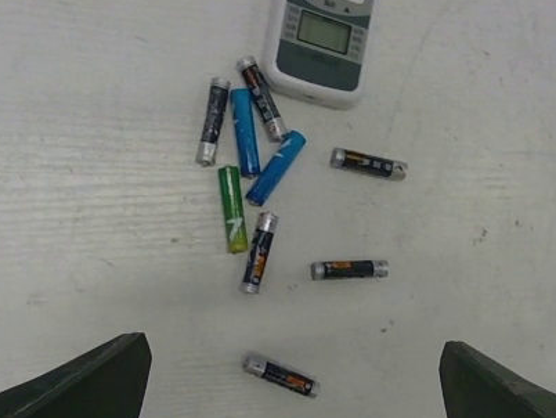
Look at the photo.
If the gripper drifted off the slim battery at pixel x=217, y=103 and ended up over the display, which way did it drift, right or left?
Right.

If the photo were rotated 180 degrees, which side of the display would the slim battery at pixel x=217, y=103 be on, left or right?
Right.

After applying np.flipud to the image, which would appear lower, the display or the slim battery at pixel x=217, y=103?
The display.

